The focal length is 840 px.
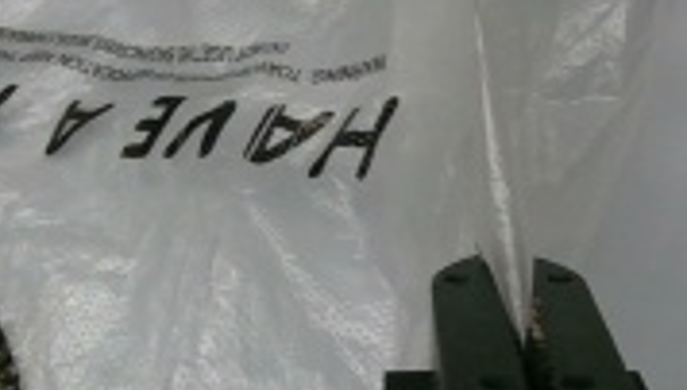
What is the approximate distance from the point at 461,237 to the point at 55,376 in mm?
78

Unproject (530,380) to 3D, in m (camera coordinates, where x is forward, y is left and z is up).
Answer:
(0.087, -0.020, -0.020)

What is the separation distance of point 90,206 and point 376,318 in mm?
68

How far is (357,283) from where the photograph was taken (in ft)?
0.523

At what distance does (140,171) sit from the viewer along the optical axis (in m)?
0.190

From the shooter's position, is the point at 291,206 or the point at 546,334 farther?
the point at 291,206

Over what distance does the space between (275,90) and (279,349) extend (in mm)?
73

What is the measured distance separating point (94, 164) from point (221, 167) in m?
0.029

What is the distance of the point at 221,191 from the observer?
0.182m

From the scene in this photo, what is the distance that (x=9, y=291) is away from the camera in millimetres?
172

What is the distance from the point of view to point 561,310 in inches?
3.78

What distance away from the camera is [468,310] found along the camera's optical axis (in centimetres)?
10.3

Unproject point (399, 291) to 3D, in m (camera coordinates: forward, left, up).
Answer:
(0.155, -0.011, -0.018)

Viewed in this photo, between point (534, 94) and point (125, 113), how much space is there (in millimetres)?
96

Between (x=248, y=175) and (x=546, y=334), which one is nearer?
(x=546, y=334)

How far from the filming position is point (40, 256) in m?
0.174

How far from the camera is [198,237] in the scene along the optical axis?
17.1cm

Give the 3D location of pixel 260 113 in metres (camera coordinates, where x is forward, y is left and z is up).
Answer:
(0.197, 0.018, 0.018)

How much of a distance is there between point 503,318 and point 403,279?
59mm

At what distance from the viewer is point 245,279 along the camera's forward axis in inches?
6.43
